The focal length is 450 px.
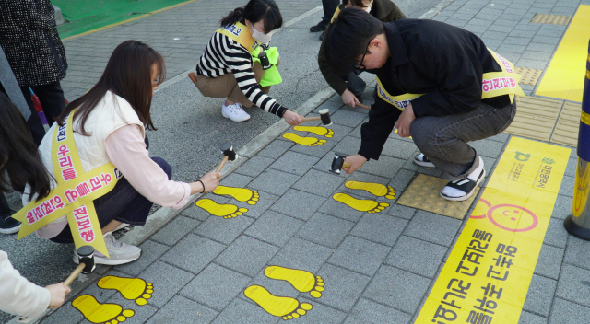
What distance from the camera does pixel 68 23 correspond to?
792cm

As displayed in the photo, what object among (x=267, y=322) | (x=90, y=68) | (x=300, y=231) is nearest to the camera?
(x=267, y=322)

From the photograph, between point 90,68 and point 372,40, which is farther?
point 90,68

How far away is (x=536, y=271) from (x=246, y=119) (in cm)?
252

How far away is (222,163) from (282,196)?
456 millimetres

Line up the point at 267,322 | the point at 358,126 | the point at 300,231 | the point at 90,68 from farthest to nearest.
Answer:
the point at 90,68 → the point at 358,126 → the point at 300,231 → the point at 267,322

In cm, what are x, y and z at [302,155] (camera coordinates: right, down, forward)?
(6, -5, 334)

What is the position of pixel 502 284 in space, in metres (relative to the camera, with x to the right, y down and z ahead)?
(0.98, 0.58, 2.13)

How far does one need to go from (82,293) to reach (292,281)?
106cm

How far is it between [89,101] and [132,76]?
0.76 feet

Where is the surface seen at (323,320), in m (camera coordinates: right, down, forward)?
(0.13, 0.71, 2.02)

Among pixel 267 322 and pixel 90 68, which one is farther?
pixel 90 68

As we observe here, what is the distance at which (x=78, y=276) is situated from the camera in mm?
2377

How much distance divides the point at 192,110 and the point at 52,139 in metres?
2.14

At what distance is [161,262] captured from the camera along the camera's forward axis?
2.44 meters

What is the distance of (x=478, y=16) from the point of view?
597cm

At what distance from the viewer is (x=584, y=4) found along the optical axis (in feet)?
20.5

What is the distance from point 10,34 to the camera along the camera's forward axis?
9.66 ft

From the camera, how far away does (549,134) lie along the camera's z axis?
3307mm

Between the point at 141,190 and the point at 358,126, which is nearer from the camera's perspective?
the point at 141,190

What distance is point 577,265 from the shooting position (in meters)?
2.19

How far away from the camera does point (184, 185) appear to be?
2.35m

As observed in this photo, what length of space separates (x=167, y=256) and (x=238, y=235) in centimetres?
40
